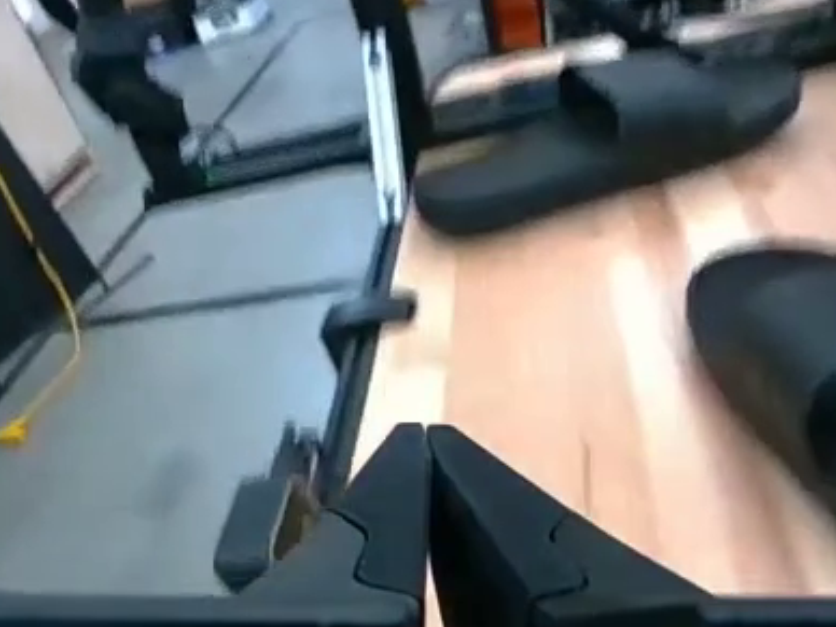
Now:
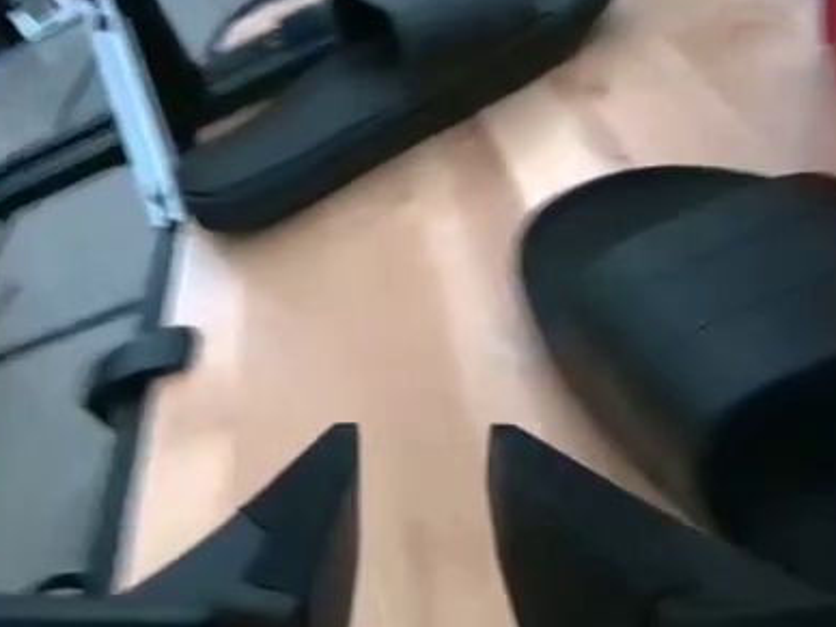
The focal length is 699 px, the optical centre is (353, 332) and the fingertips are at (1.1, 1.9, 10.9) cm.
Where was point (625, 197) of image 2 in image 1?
[774, 264]
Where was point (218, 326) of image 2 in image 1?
[434, 296]
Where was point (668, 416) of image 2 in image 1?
[786, 391]
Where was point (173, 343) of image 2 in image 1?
[399, 301]
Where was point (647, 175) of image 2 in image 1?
[794, 255]
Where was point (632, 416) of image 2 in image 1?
[759, 390]
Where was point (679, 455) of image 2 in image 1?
[791, 412]
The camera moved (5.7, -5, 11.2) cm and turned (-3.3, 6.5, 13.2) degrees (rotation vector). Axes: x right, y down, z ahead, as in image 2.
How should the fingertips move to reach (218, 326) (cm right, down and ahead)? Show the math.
Match in image 1: (434, 296)
Lens distortion: small
With the camera's turn undone = (434, 296) rotated by (3.3, -6.5, -13.2) degrees = (340, 248)
Shift in x = 340 − 218 = 122 px
Pixels from centre = 340 − 353 = -13 px
Depth = (focal length × move right − pixels from centre × move ahead) ÷ shift = (699 × 5.7 − (-13) × 11.2) ÷ 122 = (3984.3 − (-145.6)) ÷ 122 = 4129.9 ÷ 122 = 33.9 cm
Right of the camera = (x − centre x) × depth ÷ focal length = (218 − 353) × 33.9 ÷ 699 = -6.5 cm
Down from the camera = (y − centre y) × depth ÷ focal length = (326 − 332) × 33.9 ÷ 699 = -0.3 cm
Offset = (right, down, depth) − fingertips = (-6.5, -0.3, 33.9) − (1.1, 1.9, 10.9) = (-7.6, -2.2, 23.0) cm
Would closing now pinch that exact spot? no
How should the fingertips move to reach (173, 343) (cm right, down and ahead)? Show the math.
Match in image 1: (399, 301)
Lens distortion: small
With the camera's turn undone = (399, 301) rotated by (3.3, -6.5, -13.2) degrees = (307, 260)
Shift in x = 307 − 173 = 134 px
Pixels from centre = 307 − 353 = -46 px
Depth = (focal length × move right − pixels from centre × move ahead) ÷ shift = (699 × 5.7 − (-46) × 11.2) ÷ 134 = (3984.3 − (-515.2)) ÷ 134 = 4499.5 ÷ 134 = 33.6 cm
Right of the camera = (x − centre x) × depth ÷ focal length = (173 − 353) × 33.6 ÷ 699 = -8.7 cm
Down from the camera = (y − centre y) × depth ÷ focal length = (343 − 332) × 33.6 ÷ 699 = 0.5 cm
Offset = (right, down, depth) − fingertips = (-8.7, 0.5, 33.6) − (1.1, 1.9, 10.9) = (-9.8, -1.4, 22.7) cm
Would closing now pinch that exact spot? no
